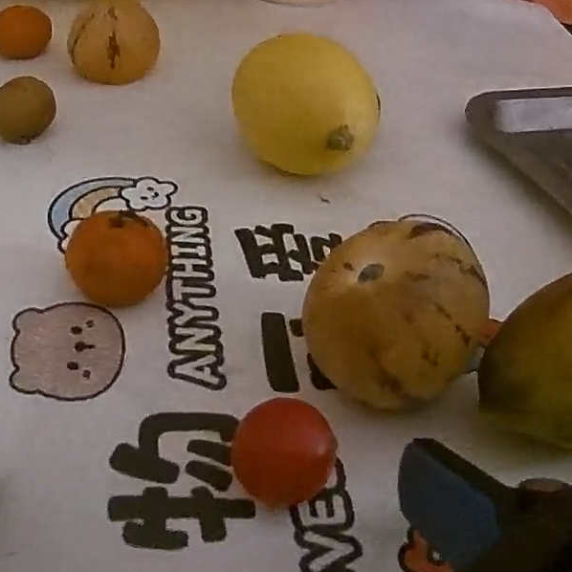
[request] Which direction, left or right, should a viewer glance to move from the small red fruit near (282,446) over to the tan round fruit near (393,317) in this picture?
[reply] Right.
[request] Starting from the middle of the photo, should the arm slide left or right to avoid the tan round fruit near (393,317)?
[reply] Left.
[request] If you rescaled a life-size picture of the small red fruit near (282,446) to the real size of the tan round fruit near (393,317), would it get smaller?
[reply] No.
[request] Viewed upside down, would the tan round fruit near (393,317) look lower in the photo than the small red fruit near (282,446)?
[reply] Yes.
